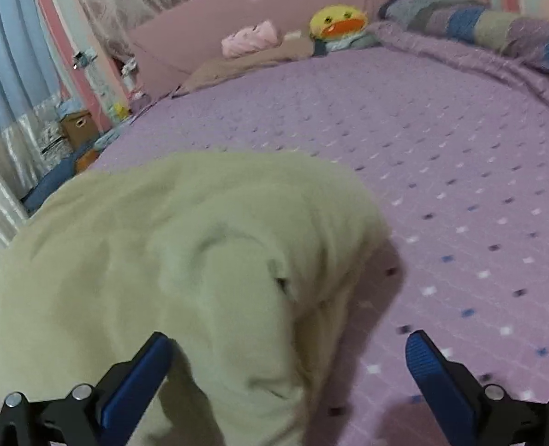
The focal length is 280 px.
How far back from the lens is the little diamond-print sheet at x=494, y=186? Roughly is fine.
around 24 cm

Tell me the distance between the camera and point x=409, y=292. Roughly is fine.
around 19 cm

What is the range offset of point x=284, y=75 behind point x=106, y=246? Roughly is fine.
around 74 cm

How far does point x=346, y=373 lie from the point of view of this shot? Roughly is fine.
around 16 cm

